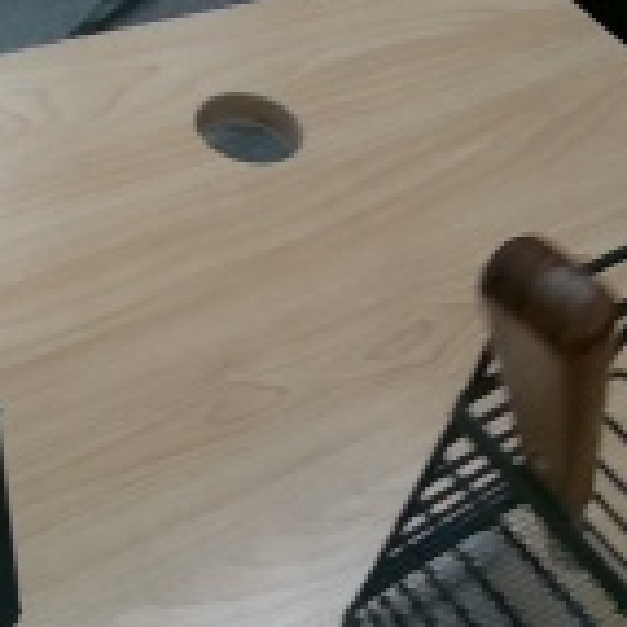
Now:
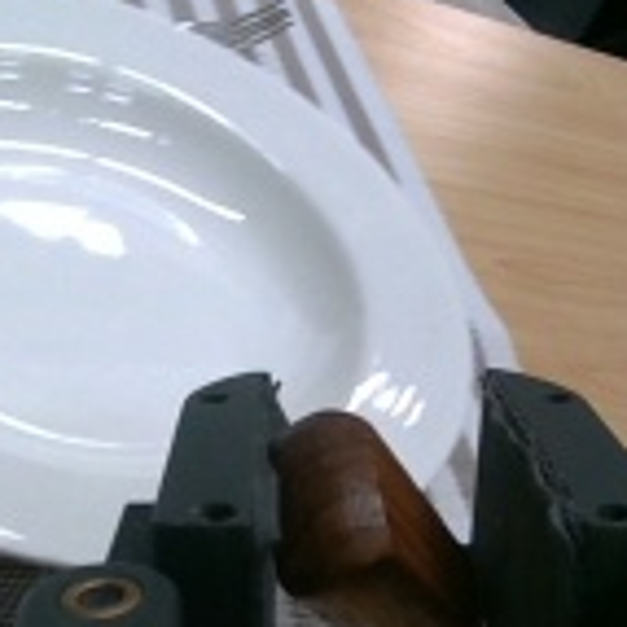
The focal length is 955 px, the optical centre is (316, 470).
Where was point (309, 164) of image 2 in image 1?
out of view
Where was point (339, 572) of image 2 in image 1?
moved
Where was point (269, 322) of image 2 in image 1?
out of view
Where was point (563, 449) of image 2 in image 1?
on the gripper
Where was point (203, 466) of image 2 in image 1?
on the gripper
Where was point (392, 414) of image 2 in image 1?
out of view
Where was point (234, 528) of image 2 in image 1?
on the gripper
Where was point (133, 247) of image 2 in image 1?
out of view
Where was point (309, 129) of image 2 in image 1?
out of view
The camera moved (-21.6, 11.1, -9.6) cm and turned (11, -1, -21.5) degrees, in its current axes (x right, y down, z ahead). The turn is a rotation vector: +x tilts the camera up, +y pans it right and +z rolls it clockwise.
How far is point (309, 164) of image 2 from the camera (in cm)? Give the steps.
In image 1: out of view, so can't triangulate
Depth ~ 30.2 cm
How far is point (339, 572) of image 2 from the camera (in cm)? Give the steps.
In image 1: it moved, so can't triangulate
Depth ~ 9.6 cm
